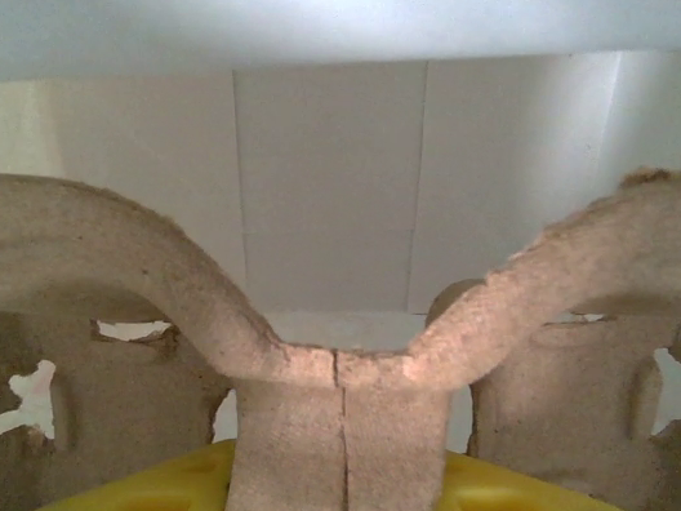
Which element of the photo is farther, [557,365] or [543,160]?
[543,160]

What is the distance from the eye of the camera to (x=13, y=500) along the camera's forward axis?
0.104m

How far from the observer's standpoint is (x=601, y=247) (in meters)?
0.063

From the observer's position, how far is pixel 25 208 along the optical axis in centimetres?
6.0

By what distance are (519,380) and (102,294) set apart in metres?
0.074

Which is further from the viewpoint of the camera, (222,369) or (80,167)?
(80,167)

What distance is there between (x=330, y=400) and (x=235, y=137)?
151 mm

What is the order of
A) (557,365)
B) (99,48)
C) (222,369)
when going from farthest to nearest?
(99,48)
(557,365)
(222,369)

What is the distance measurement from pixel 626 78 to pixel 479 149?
0.186 feet

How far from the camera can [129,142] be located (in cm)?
19.1

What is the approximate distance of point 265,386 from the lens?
2.40 inches

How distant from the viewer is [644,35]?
0.186 metres

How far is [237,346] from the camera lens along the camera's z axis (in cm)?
5.8

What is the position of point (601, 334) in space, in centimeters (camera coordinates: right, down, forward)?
(4.9, 1.5, 9.6)

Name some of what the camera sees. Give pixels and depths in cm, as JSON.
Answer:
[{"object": "cardboard cup tray", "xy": [54, 238], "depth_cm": 6.1}]

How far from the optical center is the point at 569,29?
184 millimetres

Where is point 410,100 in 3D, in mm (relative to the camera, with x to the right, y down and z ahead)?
(26, -57, 190)
